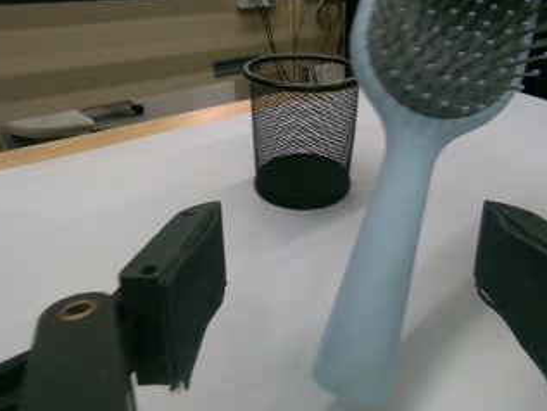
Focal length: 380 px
Would a 15 centimetres slot accommodate the cup widthwise? True or false?
True.
What's the biggest dimension of the cup, in centimetres? No need to be exact. Say it as you would aloud.
Twelve centimetres.
Now find how far the cup near (302, 126) is from the handle near (389, 230). In centimetres, please. No need to be exact. Say it as you would aloud.
Fourteen centimetres.
Please tell me the depth of the cup as seen from the camera. In centimetres, please. No need to be exact. Say it as you would aloud.
Twenty-six centimetres.
